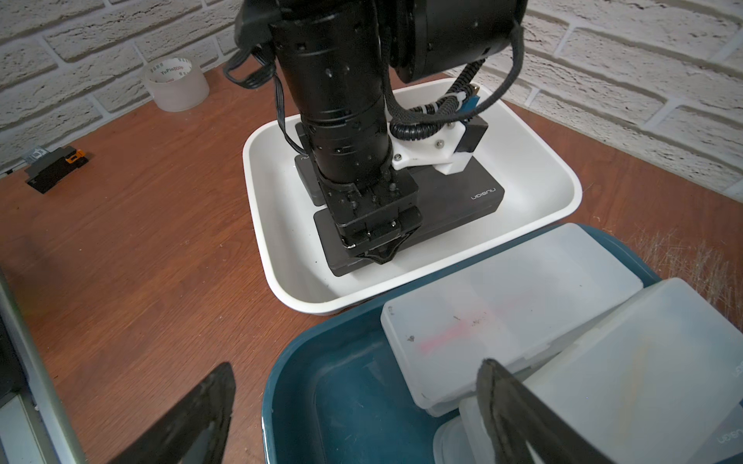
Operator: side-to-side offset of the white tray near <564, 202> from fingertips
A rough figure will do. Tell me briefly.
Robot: Something like 23 centimetres to the right.
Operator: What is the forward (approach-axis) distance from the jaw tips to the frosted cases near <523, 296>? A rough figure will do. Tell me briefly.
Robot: 10 centimetres along the approach axis.
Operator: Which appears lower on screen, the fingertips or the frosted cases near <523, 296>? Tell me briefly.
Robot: The fingertips are lower in the camera image.
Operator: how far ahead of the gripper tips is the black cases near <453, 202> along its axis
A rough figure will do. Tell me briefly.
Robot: 21 centimetres along the approach axis.
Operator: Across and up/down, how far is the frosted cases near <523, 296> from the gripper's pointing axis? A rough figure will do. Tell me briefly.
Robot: Shift 13 centimetres to the right and 5 centimetres down.
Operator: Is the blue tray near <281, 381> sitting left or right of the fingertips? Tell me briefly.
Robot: The answer is left.
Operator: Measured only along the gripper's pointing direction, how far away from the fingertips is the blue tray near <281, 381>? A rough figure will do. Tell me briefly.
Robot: Approximately 7 centimetres.
